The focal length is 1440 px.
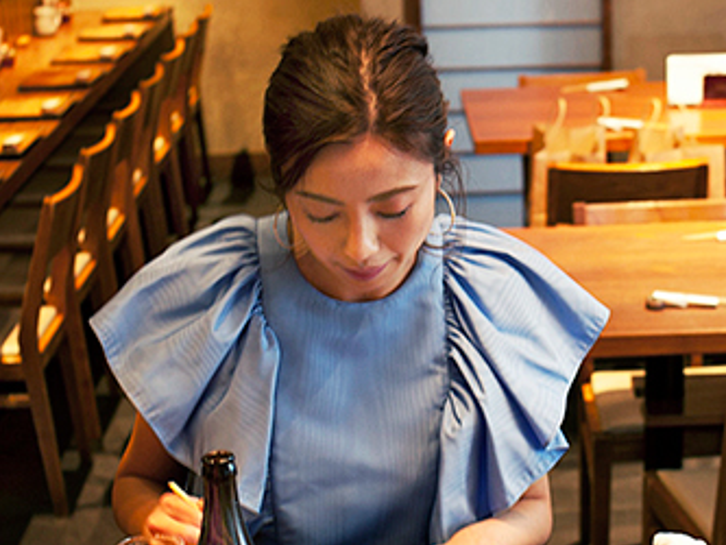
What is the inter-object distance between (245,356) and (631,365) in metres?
3.08

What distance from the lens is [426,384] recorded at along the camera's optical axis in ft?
5.67

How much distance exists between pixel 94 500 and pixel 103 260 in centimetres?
101

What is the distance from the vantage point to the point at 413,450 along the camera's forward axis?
1740 mm

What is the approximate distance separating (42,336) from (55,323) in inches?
3.6

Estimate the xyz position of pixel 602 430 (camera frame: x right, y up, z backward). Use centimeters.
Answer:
(55, -36, -327)

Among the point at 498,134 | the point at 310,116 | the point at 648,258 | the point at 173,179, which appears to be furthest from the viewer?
the point at 173,179

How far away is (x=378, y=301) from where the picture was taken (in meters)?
1.73

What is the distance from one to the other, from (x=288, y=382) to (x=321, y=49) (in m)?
0.40

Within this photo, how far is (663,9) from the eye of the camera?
258 inches

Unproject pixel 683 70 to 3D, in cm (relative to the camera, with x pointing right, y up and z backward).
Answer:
(115, 72, -516)

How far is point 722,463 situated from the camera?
251 cm

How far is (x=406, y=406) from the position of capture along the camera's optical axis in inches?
68.3

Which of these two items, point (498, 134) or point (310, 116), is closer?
point (310, 116)

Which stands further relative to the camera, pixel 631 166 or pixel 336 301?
pixel 631 166

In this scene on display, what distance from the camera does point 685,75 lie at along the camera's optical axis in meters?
5.16

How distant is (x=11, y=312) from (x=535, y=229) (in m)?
1.52

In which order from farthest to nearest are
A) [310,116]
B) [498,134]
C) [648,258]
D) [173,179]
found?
[173,179], [498,134], [648,258], [310,116]

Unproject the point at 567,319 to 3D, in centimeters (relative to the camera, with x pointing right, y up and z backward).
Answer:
(26, -6, -180)

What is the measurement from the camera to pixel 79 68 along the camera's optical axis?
6.32m

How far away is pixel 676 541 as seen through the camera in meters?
1.60

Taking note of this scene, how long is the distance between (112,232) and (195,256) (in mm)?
3323

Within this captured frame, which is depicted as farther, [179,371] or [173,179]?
[173,179]
